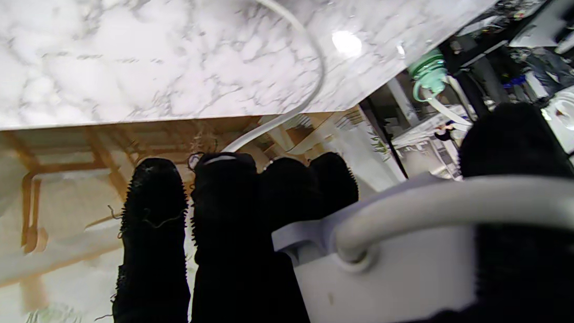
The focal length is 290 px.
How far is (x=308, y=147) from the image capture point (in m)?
1.21

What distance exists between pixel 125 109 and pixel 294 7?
28.3cm

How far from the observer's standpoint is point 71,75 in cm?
33.1

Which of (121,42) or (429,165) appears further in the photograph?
(429,165)

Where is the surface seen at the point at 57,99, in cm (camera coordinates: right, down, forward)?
(-27.8, -7.6, 35.5)

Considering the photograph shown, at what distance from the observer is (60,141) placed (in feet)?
1.98

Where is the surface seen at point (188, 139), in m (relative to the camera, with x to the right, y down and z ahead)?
(-0.281, -0.061, 0.835)

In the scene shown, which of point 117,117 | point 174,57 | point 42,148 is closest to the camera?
point 174,57

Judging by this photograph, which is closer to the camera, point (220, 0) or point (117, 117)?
point (220, 0)

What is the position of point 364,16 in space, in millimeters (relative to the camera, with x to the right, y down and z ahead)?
(126, -236, 470)

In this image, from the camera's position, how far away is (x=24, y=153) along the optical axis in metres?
0.55

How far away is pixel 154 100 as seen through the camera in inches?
17.37

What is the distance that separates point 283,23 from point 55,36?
0.26 m

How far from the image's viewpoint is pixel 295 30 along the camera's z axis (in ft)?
1.41

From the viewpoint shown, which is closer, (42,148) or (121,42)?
(121,42)

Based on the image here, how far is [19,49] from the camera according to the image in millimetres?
276

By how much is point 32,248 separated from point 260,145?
66.7cm

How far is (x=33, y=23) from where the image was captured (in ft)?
0.85

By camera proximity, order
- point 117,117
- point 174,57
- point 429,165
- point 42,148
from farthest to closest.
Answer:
point 429,165, point 42,148, point 117,117, point 174,57

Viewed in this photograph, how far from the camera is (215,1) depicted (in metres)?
0.32

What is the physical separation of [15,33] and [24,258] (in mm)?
378

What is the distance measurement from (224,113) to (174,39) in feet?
0.77

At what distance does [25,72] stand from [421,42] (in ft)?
2.37
